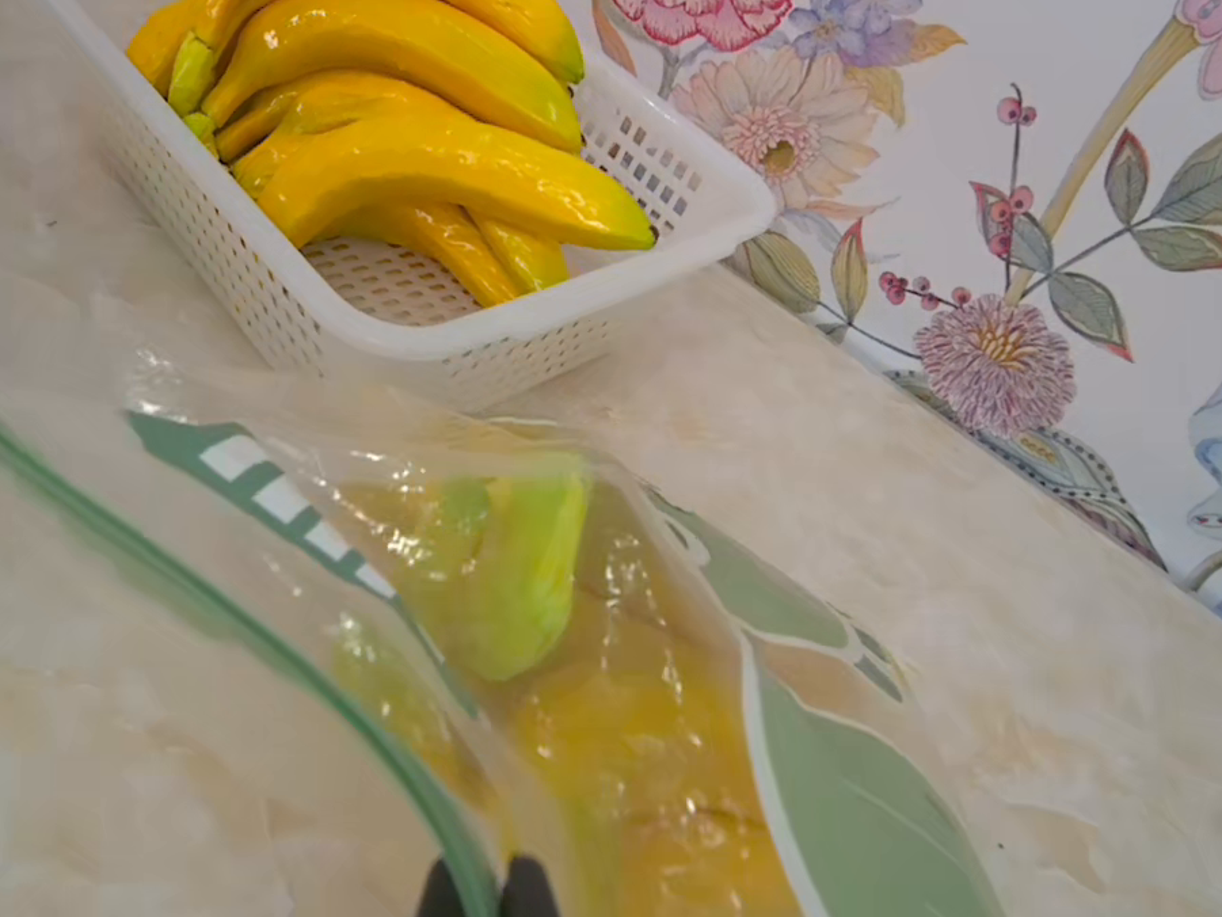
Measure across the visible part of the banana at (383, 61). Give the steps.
Physical size ≈ 16.6 cm
Edges: (235, 52), (550, 72)
Apparent size = √((550 − 235)² + (72 − 52)²) = 316 px
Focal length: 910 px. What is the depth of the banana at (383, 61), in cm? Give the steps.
Distance = focal length × physical size ÷ apparent size = 910 × 16.6 ÷ 316 = 47.8 cm
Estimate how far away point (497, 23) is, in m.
0.45
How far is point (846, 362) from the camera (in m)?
0.57
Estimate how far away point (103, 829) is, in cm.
28.1
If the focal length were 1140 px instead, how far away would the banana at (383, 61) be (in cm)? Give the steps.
Distance = focal length × physical size ÷ apparent size = 1140 × 16.6 ÷ 316 = 59.9 cm
